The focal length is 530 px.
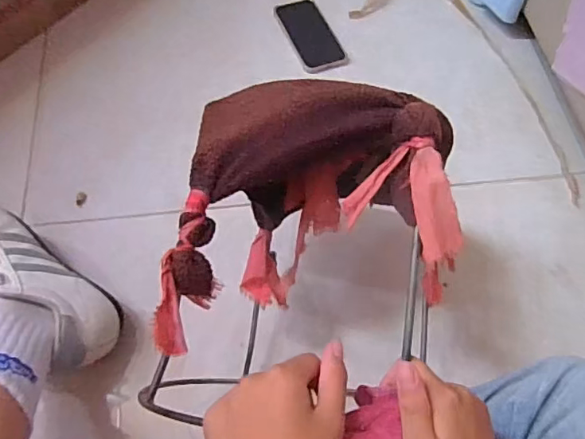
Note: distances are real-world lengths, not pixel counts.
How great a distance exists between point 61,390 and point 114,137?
35.8 cm

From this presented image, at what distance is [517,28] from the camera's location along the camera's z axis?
34.91 inches

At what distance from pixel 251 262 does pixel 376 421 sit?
0.848 feet

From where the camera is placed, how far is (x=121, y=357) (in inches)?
26.14

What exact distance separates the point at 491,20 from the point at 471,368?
0.621 metres

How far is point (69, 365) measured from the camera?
57.1 centimetres

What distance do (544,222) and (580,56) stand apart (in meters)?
0.240

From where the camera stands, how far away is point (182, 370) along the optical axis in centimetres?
64.8

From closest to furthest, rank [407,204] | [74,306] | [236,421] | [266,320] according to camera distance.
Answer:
[236,421]
[407,204]
[74,306]
[266,320]

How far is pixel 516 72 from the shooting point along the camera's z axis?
871mm

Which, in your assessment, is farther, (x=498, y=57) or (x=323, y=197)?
(x=498, y=57)

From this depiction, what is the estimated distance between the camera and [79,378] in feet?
2.062

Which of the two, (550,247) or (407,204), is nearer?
(407,204)

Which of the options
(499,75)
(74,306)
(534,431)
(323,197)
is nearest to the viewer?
(534,431)

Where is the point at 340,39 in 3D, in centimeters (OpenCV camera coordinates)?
(8.1, -30.4, 89.0)

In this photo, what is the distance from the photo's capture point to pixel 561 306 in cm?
70.5

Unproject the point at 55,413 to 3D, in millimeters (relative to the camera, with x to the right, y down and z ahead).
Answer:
(-252, 207, 602)

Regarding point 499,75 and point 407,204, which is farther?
point 499,75

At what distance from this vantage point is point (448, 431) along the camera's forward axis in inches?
13.29

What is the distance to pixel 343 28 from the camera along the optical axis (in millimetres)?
900

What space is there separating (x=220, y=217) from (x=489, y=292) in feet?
1.254

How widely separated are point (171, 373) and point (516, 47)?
2.464ft

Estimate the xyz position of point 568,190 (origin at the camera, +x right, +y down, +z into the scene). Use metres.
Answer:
(0.415, -0.044, 0.771)
